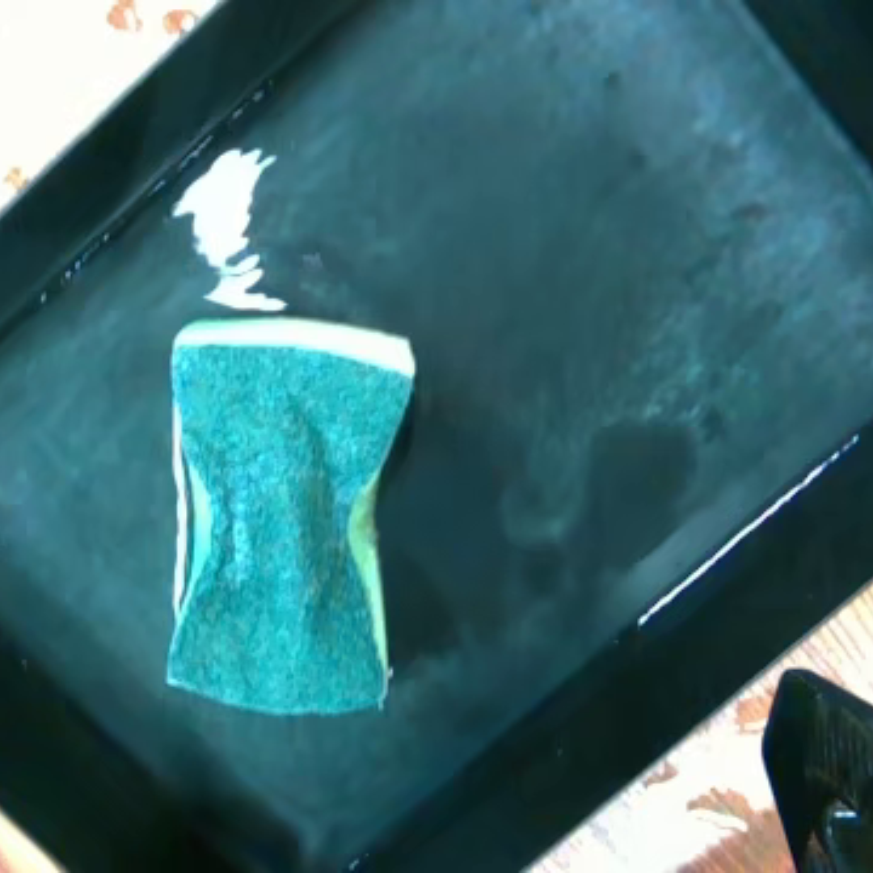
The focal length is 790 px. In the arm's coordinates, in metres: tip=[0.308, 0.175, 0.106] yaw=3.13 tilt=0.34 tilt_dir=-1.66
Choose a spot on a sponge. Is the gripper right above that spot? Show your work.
Sponge: at (287, 525)
Spot straight below the gripper: (364, 543)
Gap right in the picture ~ -0.017 m
Gap up in the picture ~ 0.006 m
Picture right, in the arm's axes = (cos(yaw), sin(yaw)) = (cos(3.13), sin(3.13)) = (-1.000, 0.012)
Picture up, in the arm's axes = (-sin(yaw), cos(yaw)) = (-0.012, -1.000)
Move = gap right * picture right + gap up * picture up = -0.017 * (-1.000, 0.012) + 0.006 * (-0.012, -1.000) = (0.017, -0.006) m
New position = tip + move = (0.308, 0.175) + (0.017, -0.006) = (0.325, 0.169) m
Length of the move = sqrt(0.017**2 + (-0.006)**2) = 0.018 m
Lined up (within 0.02 m)? 0.018 < 0.02, so yes
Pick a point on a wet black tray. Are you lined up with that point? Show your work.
Wet black tray: at (692, 289)
Spot straight below the gripper: (364, 543)
Gap right in the picture ~ 0.086 m
Gap up in the picture ~ 0.061 m
Picture right, in the arm's axes = (cos(yaw), sin(yaw)) = (cos(3.13), sin(3.13)) = (-1.000, 0.012)
Picture up, in the arm's axes = (-sin(yaw), cos(yaw)) = (-0.012, -1.000)
Move = gap right * picture right + gap up * picture up = 0.086 * (-1.000, 0.012) + 0.061 * (-0.012, -1.000) = (-0.087, -0.060) m
New position = tip + move = (0.308, 0.175) + (-0.087, -0.060) = (0.221, 0.115) m
Length of the move = sqrt((-0.087)**2 + (-0.060)**2) = 0.106 m
Lined up (within 0.02 m)? 0.106 >= 0.02, so no
